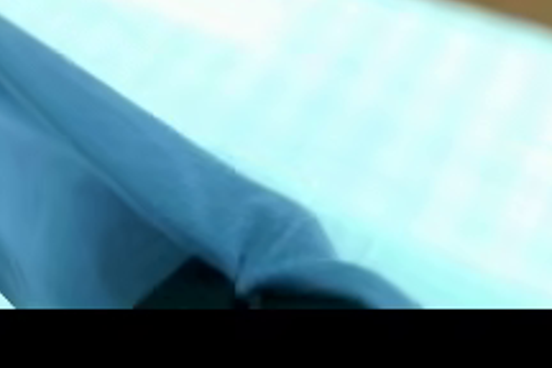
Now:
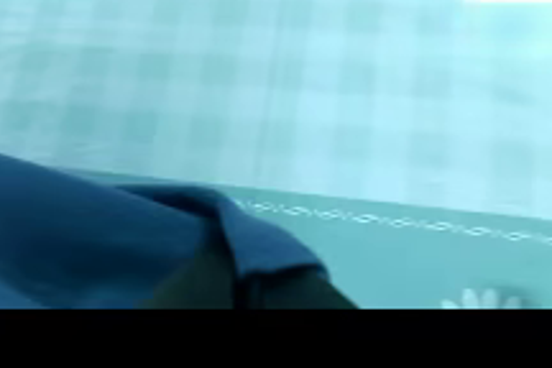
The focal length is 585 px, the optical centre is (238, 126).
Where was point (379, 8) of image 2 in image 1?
[540, 98]
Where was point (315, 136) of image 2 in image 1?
[444, 186]
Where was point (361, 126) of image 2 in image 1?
[490, 192]
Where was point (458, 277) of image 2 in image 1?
out of view
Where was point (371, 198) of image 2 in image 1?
[481, 257]
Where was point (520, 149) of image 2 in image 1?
out of view
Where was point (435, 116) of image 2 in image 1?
out of view
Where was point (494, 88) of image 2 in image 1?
out of view
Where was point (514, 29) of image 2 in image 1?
out of view
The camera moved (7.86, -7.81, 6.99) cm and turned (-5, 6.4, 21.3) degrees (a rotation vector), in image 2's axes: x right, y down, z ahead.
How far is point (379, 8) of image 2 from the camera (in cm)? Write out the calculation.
Match in image 1: (540, 98)
Lens distortion: small
With the camera's turn undone = (540, 98) rotated by (5, -6.4, -21.3) degrees = (428, -43)
Parallax in y = -43 − 8 = -51 px
Pixels from centre = -43 − 126 = -169 px
Depth = (focal length × move down − pixels from centre × move ahead) / parallax = (585 × (-7.81) − (-169) × 6.99) / (-51) = (-4568.85 − (-1181.31)) / (-51) = -3387.54 / (-51) = 66.4 cm
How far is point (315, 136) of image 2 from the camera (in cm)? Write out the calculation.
Match in image 1: (444, 186)
Lens distortion: small
With the camera's turn undone = (444, 186) rotated by (5, -6.4, -21.3) degrees = (373, 70)
Parallax in y = 70 − 136 = -66 px
Pixels from centre = 70 − 126 = -56 px
Depth = (focal length × move down − pixels from centre × move ahead) / parallax = (585 × (-7.81) − (-56) × 6.99) / (-66) = (-4568.85 − (-391.44)) / (-66) = -4177.41 / (-66) = 63.3 cm
